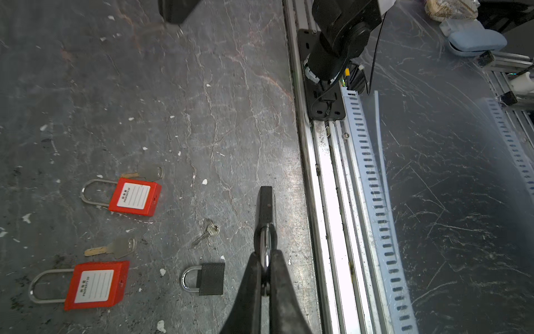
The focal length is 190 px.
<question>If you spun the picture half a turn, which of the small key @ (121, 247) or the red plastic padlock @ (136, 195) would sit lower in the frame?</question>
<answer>The red plastic padlock</answer>
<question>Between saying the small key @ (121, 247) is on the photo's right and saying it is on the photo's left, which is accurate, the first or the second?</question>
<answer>The second</answer>
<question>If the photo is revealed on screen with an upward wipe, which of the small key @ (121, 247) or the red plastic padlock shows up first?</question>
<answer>The small key</answer>
